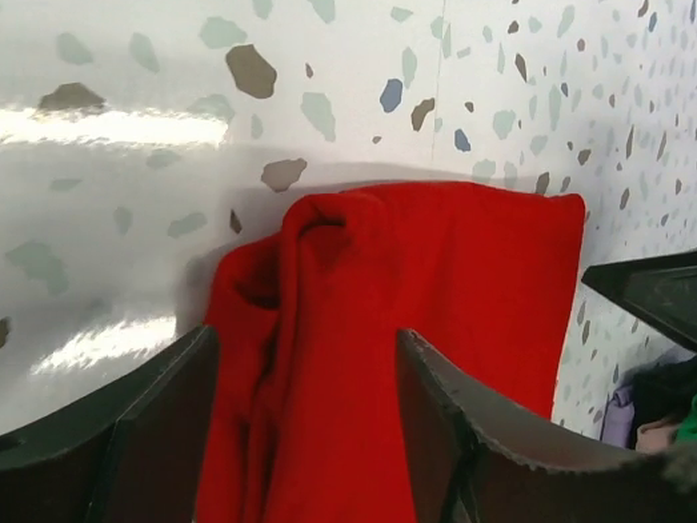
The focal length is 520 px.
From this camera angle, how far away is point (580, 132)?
1.144ft

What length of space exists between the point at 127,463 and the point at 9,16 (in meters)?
0.12

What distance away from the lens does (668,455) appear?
3.4 centimetres

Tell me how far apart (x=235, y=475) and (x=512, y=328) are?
176 millimetres

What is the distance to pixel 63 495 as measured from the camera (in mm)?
57

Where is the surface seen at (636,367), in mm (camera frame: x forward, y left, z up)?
(529, -289, -106)

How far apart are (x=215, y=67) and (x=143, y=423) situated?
0.12 m

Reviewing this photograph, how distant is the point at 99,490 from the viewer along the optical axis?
0.217ft

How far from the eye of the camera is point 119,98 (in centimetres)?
15.0

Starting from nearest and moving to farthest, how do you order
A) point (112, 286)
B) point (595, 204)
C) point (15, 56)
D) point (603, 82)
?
point (15, 56), point (112, 286), point (603, 82), point (595, 204)

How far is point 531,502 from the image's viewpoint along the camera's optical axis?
5.0cm

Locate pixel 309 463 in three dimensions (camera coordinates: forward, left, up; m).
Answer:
(0.203, 0.015, -0.079)

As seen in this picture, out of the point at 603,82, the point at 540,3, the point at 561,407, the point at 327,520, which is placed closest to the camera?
the point at 327,520

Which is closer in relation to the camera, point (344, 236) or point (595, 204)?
point (344, 236)

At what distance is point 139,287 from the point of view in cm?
16.5

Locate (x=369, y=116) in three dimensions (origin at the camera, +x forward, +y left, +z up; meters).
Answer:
(0.218, -0.009, 0.061)

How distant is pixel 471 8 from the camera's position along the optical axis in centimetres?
24.9

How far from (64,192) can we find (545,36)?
0.27 m

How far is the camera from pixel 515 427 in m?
0.08

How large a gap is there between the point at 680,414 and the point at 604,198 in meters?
0.22

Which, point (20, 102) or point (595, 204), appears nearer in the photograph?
point (20, 102)

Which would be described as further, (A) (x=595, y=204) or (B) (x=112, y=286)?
(A) (x=595, y=204)

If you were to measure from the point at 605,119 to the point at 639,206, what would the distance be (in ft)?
0.37
